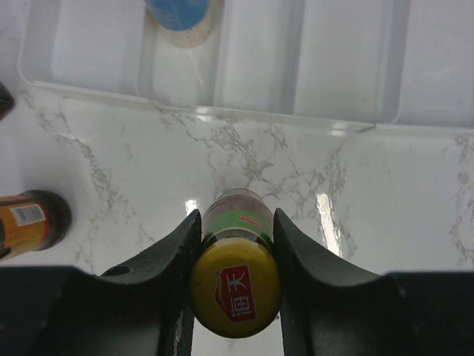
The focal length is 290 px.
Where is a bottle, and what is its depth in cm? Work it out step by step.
Location: (35, 216)
Endpoints: (25, 192), (38, 250)
Apparent size = √((38 - 25)² + (250 - 192)²) = 59 px
True size ≈ 5.9 cm
Distance from the camera = focal length × true size / apparent size = 290 × 5.9 / 59 = 29.0 cm
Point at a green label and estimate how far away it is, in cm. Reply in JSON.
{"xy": [234, 219], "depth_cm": 12.3}
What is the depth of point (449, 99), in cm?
31.8
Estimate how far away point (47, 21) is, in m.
0.310
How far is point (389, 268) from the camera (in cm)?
32.6
